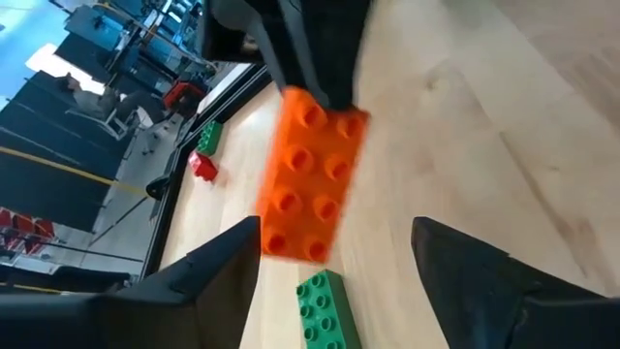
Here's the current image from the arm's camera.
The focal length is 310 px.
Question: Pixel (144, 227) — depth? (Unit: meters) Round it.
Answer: 3.25 meters, roughly.

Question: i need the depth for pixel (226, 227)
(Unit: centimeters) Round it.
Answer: It's roughly 40 centimeters from the lens.

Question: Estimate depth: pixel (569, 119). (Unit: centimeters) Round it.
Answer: 18 centimeters, roughly.

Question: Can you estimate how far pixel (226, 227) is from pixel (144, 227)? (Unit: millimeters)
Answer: Straight line: 3320 millimeters.

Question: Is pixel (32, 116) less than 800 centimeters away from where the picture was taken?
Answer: Yes.

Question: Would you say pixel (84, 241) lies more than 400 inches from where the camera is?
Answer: No.

